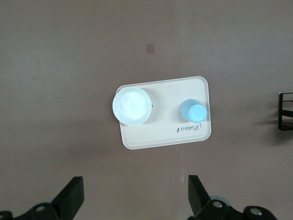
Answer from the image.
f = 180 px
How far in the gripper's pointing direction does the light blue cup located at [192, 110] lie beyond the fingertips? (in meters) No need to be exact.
0.35 meters.
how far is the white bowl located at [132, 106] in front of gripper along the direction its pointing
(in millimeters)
418 millimeters.
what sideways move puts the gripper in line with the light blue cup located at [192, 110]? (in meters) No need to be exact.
Right by 0.14 meters.
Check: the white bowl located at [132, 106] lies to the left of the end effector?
Yep.
